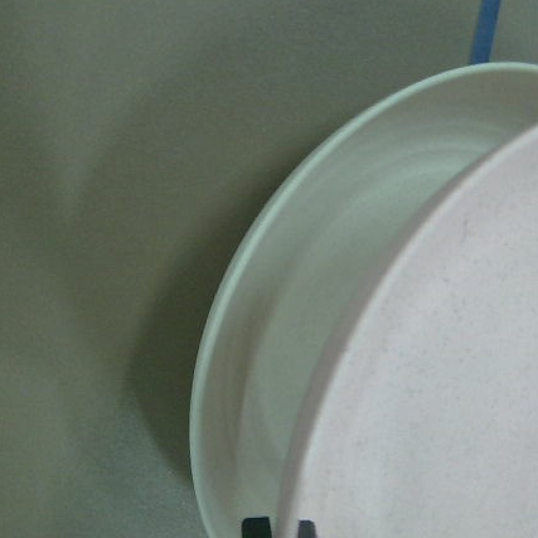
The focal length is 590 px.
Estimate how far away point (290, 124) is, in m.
0.20
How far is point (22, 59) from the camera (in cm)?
16.2
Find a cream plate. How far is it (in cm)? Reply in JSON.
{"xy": [339, 262], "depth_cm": 20.4}
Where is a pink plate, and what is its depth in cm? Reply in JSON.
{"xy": [502, 373], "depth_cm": 18.3}
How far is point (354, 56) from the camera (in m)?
0.20
